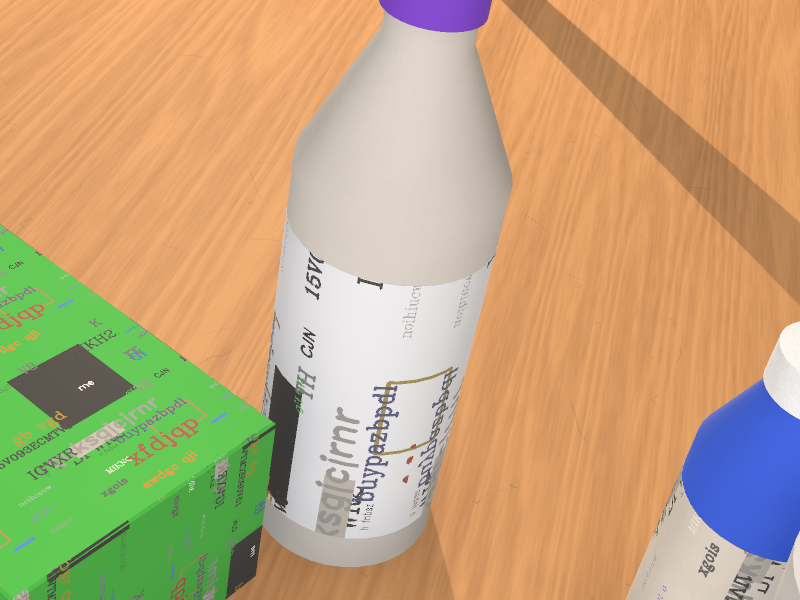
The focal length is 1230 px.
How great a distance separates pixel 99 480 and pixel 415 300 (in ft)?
0.33

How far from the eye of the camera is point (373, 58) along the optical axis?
334mm

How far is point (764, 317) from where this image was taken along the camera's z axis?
0.58 m

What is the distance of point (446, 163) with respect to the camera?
0.34 meters

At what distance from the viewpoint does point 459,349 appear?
38.0 cm

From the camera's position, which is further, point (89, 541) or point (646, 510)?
point (646, 510)

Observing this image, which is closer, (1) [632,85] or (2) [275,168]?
(2) [275,168]

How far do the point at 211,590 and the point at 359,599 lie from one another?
0.05m

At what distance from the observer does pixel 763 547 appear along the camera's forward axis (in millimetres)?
345

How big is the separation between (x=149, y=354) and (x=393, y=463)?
0.09m

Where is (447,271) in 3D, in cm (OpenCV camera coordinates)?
(1.4, -0.8, 35.1)

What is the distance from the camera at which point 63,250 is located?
0.54m

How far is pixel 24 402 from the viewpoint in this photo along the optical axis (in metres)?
0.36

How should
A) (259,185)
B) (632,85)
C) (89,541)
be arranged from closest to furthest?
1. (89,541)
2. (259,185)
3. (632,85)

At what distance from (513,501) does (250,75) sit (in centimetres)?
32.5

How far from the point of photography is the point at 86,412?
0.36m

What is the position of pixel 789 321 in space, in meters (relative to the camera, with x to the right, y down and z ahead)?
(0.184, 0.010, 0.581)

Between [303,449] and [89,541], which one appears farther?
[303,449]

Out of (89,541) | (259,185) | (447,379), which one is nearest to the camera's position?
(89,541)

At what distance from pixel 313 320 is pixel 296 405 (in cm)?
3.6

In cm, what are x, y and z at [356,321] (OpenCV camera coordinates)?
(-1.3, 0.6, 35.9)

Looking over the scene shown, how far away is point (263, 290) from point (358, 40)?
0.26 metres

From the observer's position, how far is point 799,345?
334mm
